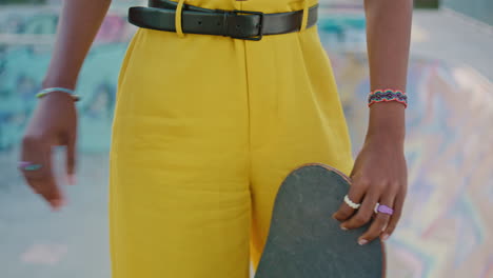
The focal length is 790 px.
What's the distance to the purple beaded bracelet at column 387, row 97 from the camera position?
117.1 cm
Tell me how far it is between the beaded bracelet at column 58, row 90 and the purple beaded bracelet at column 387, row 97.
51.2 cm
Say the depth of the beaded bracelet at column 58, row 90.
125.1 cm
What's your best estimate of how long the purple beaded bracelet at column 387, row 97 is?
5.8 cm
